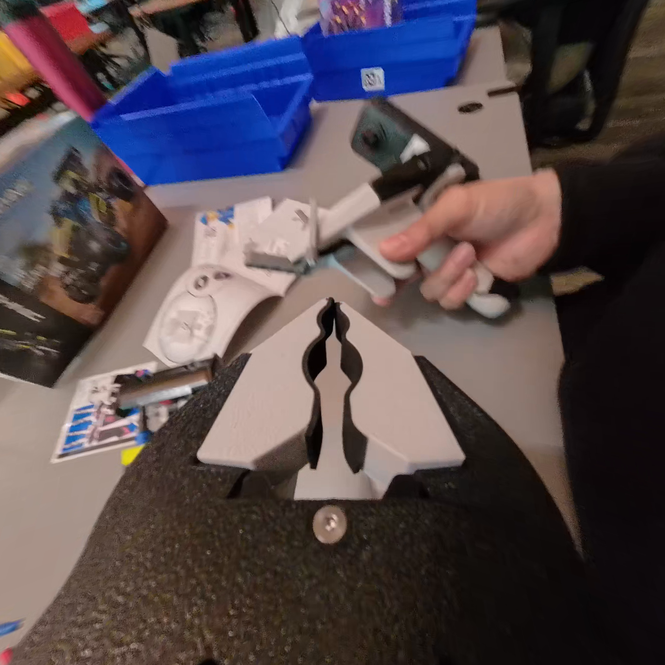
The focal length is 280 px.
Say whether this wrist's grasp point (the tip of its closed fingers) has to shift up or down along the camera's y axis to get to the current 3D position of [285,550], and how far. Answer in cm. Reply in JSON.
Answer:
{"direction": "down", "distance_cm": 5.1}

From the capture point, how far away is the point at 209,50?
3361mm

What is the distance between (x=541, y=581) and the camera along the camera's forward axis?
44mm

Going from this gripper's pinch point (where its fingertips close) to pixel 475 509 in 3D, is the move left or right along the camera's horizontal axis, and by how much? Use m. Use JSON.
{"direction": "right", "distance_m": 0.029}

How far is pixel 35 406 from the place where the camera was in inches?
11.11

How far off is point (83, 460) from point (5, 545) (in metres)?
0.07

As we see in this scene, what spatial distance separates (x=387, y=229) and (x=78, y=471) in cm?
31.5

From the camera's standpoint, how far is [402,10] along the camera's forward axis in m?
0.57

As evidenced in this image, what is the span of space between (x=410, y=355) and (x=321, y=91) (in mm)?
701

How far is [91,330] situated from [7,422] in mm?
113

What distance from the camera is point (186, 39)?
2.35 meters

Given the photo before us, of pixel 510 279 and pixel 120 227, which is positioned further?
pixel 120 227

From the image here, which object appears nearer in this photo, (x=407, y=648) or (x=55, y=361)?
(x=407, y=648)

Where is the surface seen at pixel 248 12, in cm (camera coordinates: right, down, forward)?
(-85.3, -323.2, 282.2)

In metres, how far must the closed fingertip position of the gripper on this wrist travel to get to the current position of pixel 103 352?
0.29

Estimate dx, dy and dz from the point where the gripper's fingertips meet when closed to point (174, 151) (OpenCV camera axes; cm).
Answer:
(-23.8, -25.8, 26.7)

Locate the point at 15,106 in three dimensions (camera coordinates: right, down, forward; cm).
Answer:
(-155.0, -110.8, 136.6)

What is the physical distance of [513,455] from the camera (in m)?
0.07

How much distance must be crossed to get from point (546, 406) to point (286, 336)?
0.631 feet

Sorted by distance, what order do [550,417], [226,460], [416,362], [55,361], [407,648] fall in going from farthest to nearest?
1. [55,361]
2. [550,417]
3. [416,362]
4. [226,460]
5. [407,648]

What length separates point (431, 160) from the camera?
0.17 m

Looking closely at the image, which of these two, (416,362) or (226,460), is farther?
(416,362)

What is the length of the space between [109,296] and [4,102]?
181.8 centimetres

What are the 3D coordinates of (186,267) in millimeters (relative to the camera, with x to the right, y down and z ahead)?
(-183, -81, 351)

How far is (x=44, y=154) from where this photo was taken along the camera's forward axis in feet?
0.88

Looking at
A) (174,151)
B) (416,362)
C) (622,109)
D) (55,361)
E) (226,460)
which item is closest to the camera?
(226,460)

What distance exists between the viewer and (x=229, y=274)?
30.2 cm
